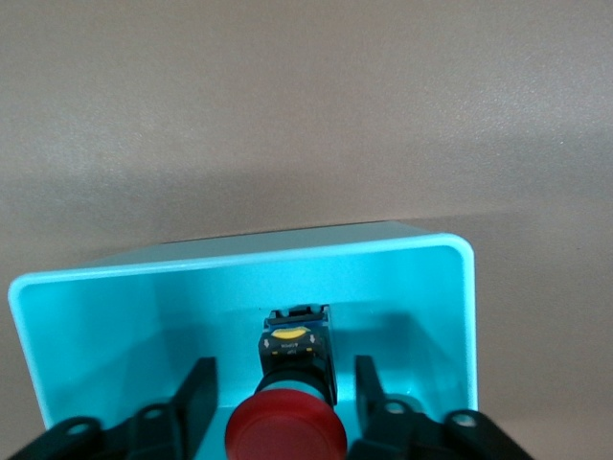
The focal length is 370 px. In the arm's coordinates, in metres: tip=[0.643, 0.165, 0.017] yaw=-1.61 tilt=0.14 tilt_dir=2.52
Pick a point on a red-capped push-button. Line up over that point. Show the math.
Red-capped push-button: pixel (286, 433)
Spot straight below the gripper: (293, 345)
Gap right in the image ≈ 0.008 m
Gap up in the image ≈ 0.016 m (measured parallel to the ground, though from here the point appears below the landing spot)
Image right, in the arm's axes = (cos(yaw), sin(yaw)) = (cos(-1.61), sin(-1.61)) = (-0.039, -0.999)
Image up, in the arm's axes = (-sin(yaw), cos(yaw)) = (0.999, -0.039)
Move = gap right × image right + gap up × image up = 0.008 × (-0.039, -0.999) + 0.016 × (0.999, -0.039) = (0.016, -0.009) m
Target = tip + move = (0.643, 0.165) + (0.016, -0.009) = (0.659, 0.156) m
Distance to move = √(0.016² + (-0.009)²) = 0.018 m
Lined up before the move (within 0.02 m)? 0.018 < 0.02, so yes
